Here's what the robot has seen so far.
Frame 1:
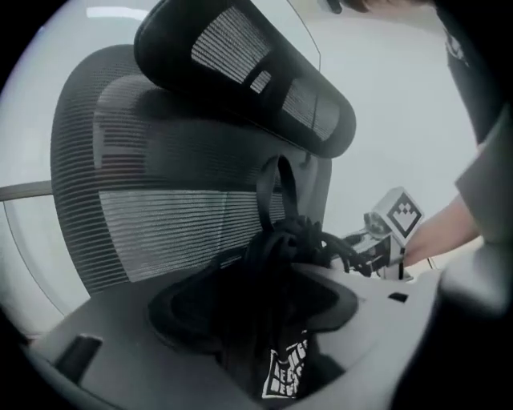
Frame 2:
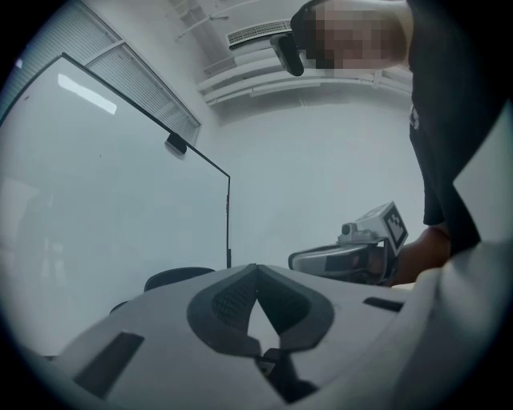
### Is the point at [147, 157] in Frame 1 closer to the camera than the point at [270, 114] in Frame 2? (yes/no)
Yes.

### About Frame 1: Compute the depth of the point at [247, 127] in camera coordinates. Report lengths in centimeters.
16.0cm.

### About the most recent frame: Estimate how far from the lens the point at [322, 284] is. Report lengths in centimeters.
6.0cm.

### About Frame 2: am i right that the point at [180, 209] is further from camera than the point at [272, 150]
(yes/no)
No.

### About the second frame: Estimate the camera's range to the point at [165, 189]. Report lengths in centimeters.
44.9cm.

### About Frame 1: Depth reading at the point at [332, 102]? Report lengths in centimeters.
18.2cm.

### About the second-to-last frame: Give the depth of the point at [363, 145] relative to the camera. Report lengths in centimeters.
37.9cm.

